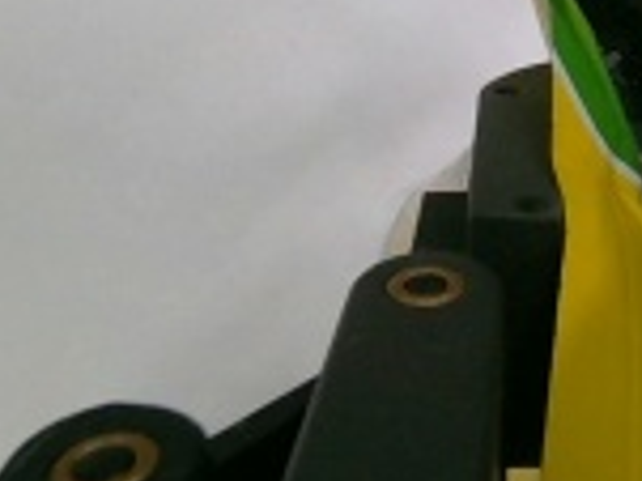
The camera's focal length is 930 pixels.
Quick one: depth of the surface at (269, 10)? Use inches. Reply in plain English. The surface at (269, 10) sits 11.4 inches from the camera.
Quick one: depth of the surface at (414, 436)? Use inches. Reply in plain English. The surface at (414, 436) sits 2.4 inches from the camera.
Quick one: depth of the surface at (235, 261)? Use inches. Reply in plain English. The surface at (235, 261) sits 10.8 inches from the camera.
